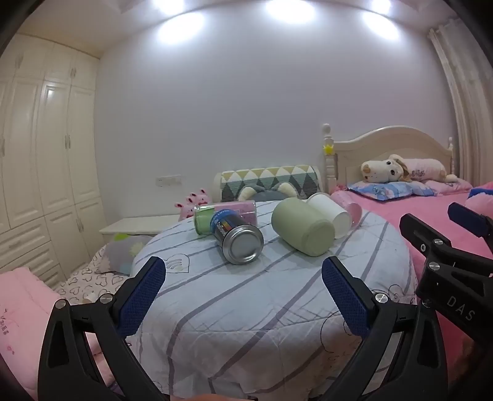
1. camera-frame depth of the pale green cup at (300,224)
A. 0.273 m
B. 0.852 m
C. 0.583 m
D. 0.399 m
A
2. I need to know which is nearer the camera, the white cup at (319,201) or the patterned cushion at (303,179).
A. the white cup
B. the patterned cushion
A
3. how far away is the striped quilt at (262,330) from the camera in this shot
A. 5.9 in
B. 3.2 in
A
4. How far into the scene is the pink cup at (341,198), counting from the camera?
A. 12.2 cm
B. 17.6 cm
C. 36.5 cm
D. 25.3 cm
C
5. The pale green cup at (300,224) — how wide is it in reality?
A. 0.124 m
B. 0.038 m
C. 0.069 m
C
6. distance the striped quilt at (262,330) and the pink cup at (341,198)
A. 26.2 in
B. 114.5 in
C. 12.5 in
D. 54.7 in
C
